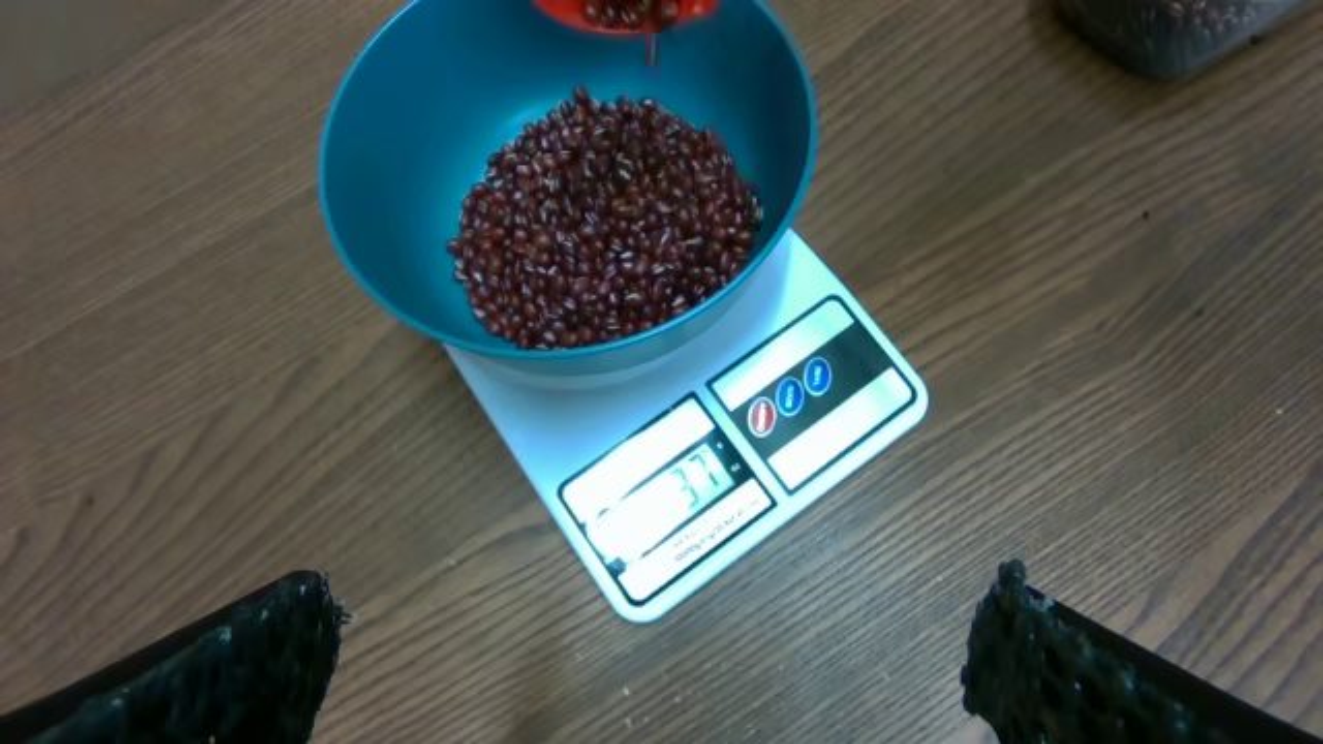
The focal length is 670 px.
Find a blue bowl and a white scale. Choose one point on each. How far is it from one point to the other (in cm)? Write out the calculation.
Blue bowl: at (569, 189), depth ≈ 27.2 cm
White scale: at (703, 466), depth ≈ 26.5 cm
Gap in the image plane ≈ 12.3 cm
Depth gap = 27.2 - 26.5 = 0.7 cm
Distance = √(gap in the image plane² + depth gap²) = √(12.3² + 0.7²) = 12.3 cm
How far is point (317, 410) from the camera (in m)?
0.307
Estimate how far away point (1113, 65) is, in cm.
33.5
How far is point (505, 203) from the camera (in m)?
0.278
